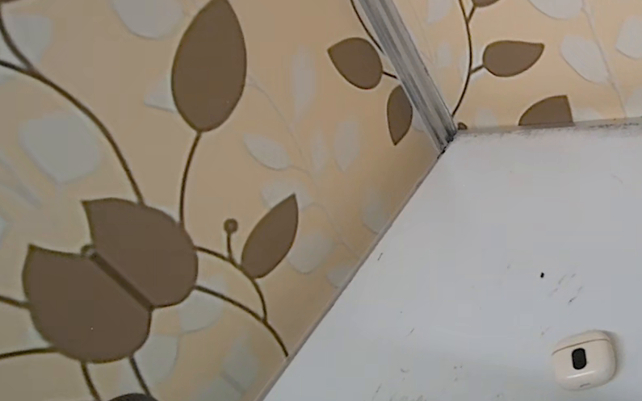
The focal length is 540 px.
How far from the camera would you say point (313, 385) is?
625mm

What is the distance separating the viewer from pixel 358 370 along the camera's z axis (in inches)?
23.56

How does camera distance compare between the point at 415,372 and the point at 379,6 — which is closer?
the point at 415,372

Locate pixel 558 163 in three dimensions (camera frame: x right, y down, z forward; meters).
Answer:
(0.301, -0.046, 0.649)

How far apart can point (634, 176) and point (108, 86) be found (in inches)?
22.04

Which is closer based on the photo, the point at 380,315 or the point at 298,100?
the point at 380,315

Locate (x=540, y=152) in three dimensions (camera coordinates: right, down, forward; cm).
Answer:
(29.2, -6.1, 68.6)

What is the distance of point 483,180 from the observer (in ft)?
2.359

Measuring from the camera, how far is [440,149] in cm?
90.9

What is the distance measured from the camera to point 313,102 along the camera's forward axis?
0.782 m

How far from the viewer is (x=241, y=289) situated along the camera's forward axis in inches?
28.63

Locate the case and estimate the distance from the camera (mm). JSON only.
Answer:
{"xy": [585, 362], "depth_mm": 403}

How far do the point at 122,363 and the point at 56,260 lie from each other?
11.7 cm

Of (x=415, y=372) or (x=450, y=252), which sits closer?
(x=415, y=372)

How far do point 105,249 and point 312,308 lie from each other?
0.259 meters

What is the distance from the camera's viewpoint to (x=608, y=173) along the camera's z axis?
0.578 meters

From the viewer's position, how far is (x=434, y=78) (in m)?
0.860

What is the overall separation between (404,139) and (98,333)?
47.0 cm
